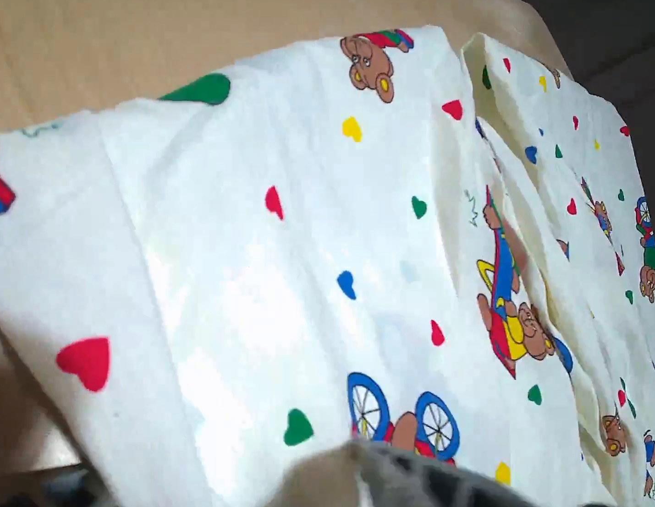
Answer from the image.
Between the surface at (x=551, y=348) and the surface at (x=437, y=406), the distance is 8.0 cm.
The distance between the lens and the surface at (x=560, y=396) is 19.8 cm.
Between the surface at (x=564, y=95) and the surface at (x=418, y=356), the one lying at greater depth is the surface at (x=564, y=95).
